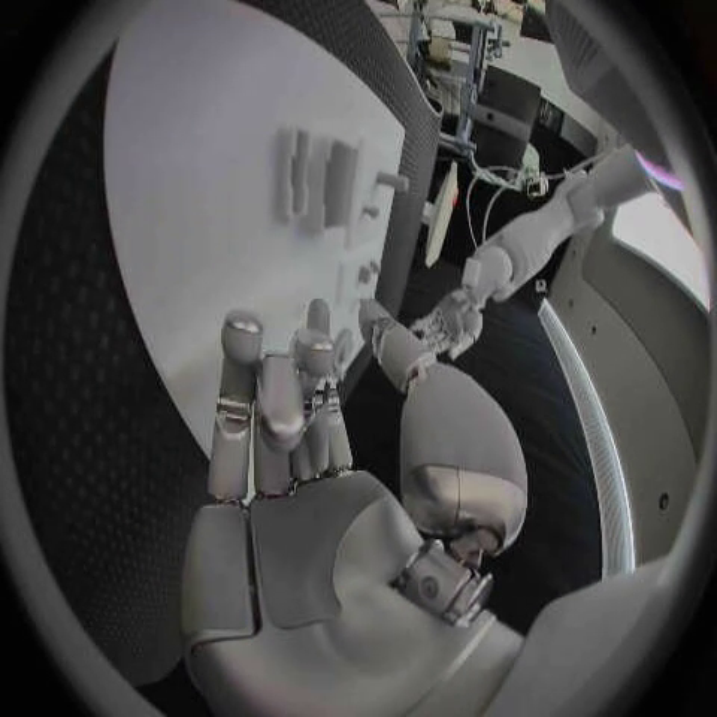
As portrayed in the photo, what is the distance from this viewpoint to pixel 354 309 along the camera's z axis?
0.35 metres

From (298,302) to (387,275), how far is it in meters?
0.34

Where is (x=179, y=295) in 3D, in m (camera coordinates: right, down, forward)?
(-0.101, -0.029, 0.088)

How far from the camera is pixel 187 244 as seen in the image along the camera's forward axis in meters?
0.08

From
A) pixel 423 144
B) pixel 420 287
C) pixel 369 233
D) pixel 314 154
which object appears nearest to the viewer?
pixel 314 154

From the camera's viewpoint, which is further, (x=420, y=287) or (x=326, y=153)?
(x=420, y=287)

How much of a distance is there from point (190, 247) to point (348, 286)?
9.05 inches

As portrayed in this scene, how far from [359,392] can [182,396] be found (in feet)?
3.18

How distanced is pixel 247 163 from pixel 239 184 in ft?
0.04

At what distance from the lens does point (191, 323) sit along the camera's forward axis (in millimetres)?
102

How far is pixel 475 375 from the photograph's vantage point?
1.25 m

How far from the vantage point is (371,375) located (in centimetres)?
114.2

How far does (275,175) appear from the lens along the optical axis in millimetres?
115

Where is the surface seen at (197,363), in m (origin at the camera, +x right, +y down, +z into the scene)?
(-0.109, 0.004, 0.115)

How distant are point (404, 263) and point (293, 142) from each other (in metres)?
0.56

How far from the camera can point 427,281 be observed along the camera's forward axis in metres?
2.01

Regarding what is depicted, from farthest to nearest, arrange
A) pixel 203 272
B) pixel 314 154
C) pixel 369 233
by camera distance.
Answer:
pixel 369 233
pixel 314 154
pixel 203 272

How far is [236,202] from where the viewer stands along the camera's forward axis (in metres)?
0.10

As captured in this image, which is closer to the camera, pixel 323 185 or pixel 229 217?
pixel 229 217

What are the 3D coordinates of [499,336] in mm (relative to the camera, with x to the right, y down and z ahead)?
(1416, -157, 1630)

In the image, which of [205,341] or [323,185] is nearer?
[205,341]

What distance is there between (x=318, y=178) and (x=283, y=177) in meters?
0.04

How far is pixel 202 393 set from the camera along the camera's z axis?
126 millimetres
